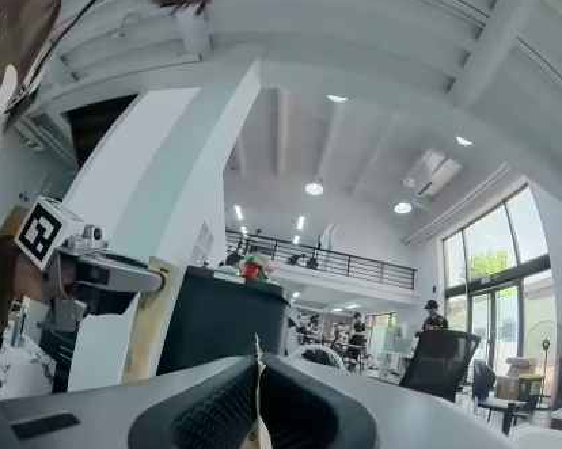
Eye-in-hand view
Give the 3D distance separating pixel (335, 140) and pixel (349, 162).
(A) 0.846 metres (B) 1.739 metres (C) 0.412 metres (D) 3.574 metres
(A) 0.846 metres
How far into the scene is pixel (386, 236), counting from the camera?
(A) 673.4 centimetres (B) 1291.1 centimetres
(A) 673.4 centimetres
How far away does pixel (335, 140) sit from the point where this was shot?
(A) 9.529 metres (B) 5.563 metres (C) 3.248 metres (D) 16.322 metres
(B) 5.563 metres
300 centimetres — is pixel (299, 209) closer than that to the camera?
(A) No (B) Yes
(A) No
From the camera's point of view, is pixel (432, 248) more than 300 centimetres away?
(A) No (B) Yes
(B) Yes
